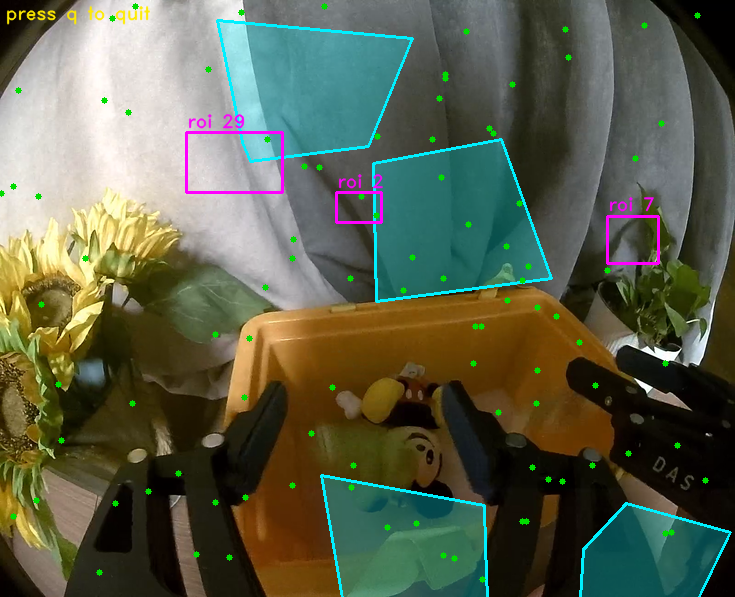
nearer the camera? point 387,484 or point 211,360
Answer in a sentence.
I'd say point 387,484.
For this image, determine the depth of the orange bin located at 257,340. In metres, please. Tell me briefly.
Around 0.191 m.
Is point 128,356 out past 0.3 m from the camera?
nope
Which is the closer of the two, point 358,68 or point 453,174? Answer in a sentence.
Point 358,68 is nearer.
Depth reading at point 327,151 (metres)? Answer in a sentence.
Its depth is about 0.204 m.
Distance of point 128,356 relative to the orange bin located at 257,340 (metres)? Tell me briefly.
About 0.098 m.
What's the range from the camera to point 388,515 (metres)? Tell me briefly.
Looks like 0.197 m.
